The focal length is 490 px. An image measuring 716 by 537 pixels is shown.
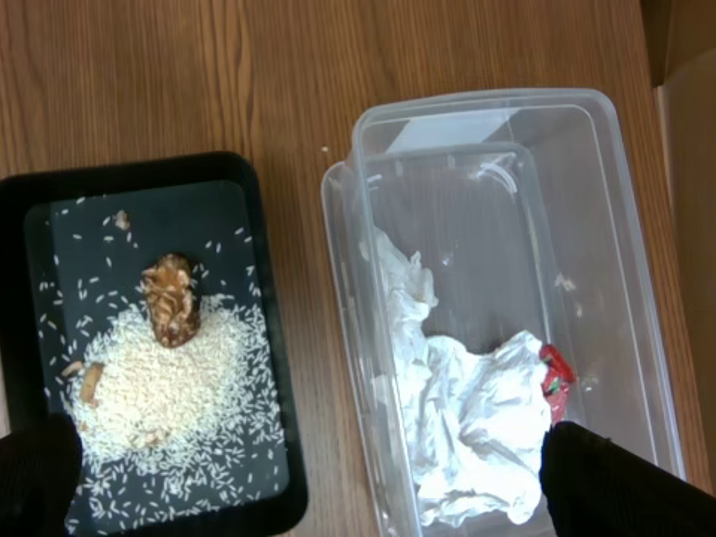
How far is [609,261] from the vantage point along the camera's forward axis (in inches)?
14.48

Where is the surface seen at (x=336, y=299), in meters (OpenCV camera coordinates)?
(-0.018, 0.025, 0.396)

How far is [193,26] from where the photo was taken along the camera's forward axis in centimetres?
38.6

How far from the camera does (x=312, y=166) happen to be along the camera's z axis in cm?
40.1

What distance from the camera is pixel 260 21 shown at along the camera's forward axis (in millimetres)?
401

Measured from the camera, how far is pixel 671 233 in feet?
1.594

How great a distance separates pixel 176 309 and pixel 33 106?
194 millimetres

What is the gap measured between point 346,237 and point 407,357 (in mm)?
105

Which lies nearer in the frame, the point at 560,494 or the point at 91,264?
the point at 560,494

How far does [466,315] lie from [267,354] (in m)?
0.170

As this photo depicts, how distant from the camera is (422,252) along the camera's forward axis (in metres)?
0.415

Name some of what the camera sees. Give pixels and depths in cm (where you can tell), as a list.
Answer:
- black tray (14, 209): 32.8 cm
- brown chunk (172, 296): 34.5 cm
- clear tub (491, 120)

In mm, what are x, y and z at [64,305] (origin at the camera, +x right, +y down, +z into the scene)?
(-218, 27, 341)

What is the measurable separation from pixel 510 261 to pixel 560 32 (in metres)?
0.229

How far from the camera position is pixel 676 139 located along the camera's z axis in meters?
0.513

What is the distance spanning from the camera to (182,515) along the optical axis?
34.9 cm

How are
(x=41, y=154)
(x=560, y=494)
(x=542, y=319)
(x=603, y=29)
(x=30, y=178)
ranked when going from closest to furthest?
(x=560, y=494) < (x=30, y=178) < (x=41, y=154) < (x=542, y=319) < (x=603, y=29)

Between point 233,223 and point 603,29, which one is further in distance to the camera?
point 603,29
